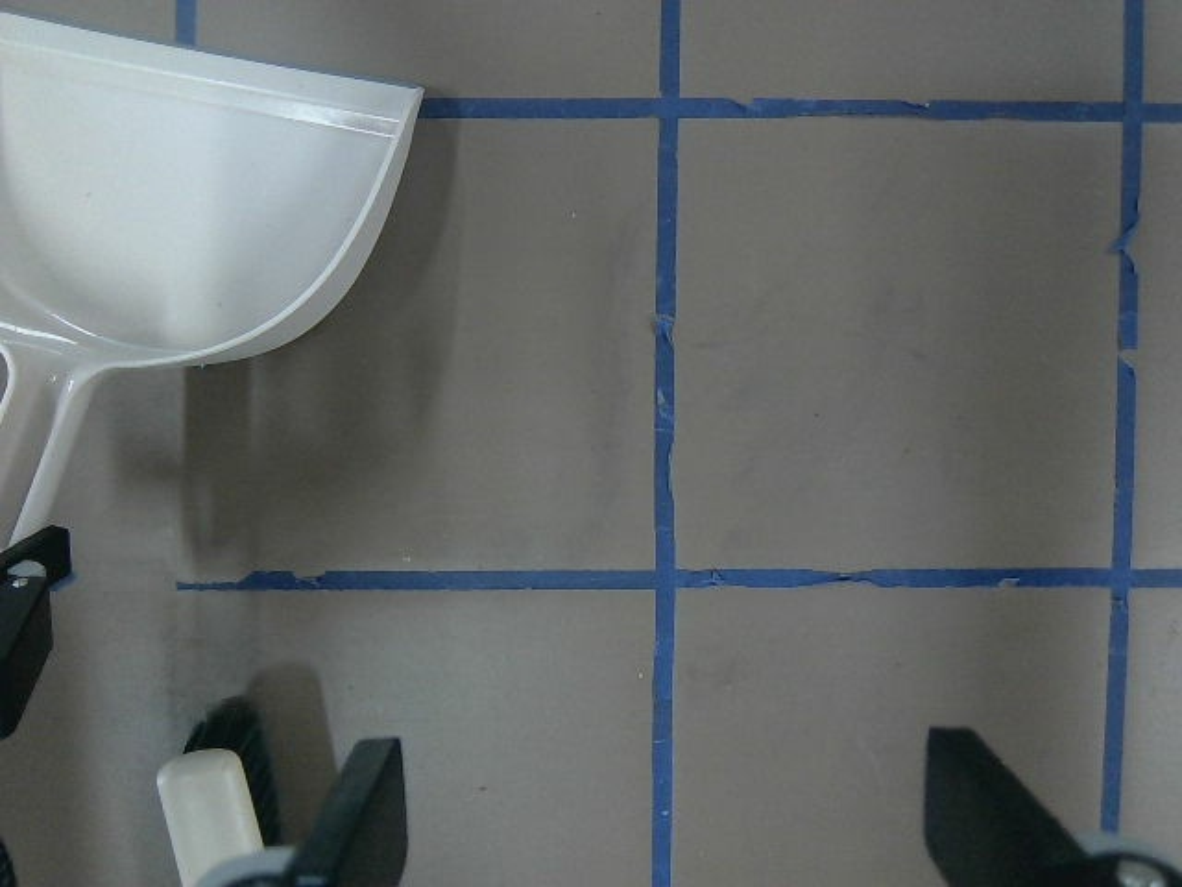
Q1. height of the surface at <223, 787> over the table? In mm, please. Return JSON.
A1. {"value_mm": 53}

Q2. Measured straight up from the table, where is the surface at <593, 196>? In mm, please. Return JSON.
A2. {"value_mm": 0}

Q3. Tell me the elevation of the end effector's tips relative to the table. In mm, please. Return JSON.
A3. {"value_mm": 280}

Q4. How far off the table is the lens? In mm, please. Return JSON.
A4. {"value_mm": 437}

